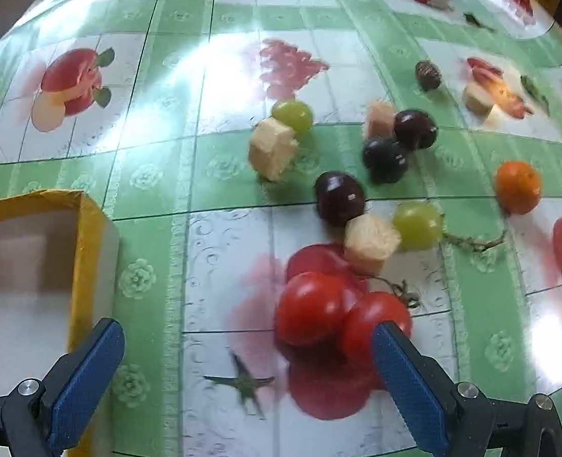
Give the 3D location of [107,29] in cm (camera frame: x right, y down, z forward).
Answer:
(-16.2, -19.9, 22.6)

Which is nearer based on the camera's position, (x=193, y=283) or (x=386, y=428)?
(x=386, y=428)

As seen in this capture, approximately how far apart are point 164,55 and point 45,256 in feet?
0.649

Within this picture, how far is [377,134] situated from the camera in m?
0.179

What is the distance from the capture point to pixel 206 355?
5.51 inches

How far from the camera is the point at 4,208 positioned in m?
0.130

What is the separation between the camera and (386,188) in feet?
0.589

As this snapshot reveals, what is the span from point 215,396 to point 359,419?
0.070 metres

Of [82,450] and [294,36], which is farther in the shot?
[294,36]

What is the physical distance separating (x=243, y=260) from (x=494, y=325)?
5.87 inches

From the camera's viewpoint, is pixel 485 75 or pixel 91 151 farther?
pixel 485 75

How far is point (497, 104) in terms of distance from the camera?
0.222m

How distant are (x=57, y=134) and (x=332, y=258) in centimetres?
22.8

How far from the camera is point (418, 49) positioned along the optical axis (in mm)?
250

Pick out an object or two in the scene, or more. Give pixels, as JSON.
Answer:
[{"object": "orange", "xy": [518, 187]}]

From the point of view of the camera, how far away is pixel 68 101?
0.204 m

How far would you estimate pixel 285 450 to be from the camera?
12.0cm

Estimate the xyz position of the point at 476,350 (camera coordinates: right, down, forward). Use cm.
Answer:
(10.9, 6.4, 13.8)
